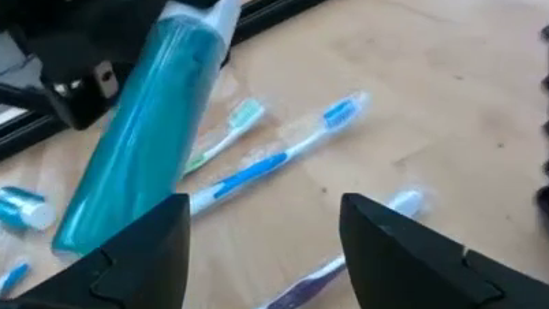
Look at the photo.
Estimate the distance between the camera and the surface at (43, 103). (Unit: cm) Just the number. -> 50.2
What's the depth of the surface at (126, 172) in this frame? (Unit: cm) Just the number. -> 9.8
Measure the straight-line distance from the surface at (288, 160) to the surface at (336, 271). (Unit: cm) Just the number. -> 11.2
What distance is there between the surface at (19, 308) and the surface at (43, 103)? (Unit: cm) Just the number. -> 54.1
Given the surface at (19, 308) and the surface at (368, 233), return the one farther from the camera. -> surface at (368, 233)
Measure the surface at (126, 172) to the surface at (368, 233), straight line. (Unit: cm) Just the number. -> 5.4
